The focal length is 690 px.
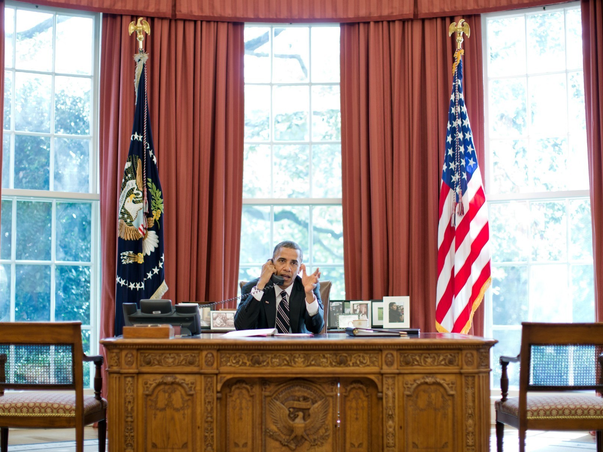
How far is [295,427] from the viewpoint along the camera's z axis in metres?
3.26

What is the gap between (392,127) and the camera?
5368 mm

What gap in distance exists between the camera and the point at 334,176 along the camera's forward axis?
222 inches

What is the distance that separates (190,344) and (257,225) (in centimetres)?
239

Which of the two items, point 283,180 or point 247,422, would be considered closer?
point 247,422

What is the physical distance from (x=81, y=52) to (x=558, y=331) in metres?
4.16

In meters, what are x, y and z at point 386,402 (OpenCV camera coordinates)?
(0.40, 0.84, 3.25)

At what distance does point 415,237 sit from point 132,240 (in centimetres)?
210

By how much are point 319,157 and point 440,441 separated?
2.92 meters

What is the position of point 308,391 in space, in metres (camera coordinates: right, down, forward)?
(0.03, 0.80, 3.31)

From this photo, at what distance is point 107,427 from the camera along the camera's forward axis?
3838mm

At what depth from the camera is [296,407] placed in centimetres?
330

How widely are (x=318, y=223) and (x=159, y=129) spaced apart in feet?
4.81

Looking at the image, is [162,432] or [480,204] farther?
[480,204]

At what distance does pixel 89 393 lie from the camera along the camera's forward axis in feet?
17.4

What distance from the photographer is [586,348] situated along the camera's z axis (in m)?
3.45

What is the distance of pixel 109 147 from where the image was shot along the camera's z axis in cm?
524

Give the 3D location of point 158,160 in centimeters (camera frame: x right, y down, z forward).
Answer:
(-109, -50, 525)

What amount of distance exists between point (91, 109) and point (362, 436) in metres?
3.52

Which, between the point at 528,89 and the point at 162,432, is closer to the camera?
the point at 162,432

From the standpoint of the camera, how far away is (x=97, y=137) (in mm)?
5428
